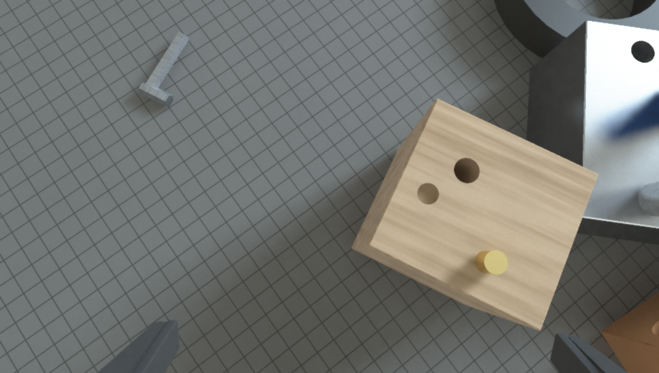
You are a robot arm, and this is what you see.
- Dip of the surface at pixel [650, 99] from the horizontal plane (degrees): 0
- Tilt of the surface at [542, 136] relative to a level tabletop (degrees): 90
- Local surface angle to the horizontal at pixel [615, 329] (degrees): 90
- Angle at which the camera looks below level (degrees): 80
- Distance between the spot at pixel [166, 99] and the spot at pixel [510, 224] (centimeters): 19.5
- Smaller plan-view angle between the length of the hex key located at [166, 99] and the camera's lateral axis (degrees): 63
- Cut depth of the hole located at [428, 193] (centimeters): 0.3
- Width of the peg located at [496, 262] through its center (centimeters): 0.9
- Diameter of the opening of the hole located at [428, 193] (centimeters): 0.8
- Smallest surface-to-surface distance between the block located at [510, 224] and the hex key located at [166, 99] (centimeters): 13.5
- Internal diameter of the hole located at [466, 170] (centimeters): 1.0
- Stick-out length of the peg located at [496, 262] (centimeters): 0.8
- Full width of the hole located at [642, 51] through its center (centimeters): 1.2
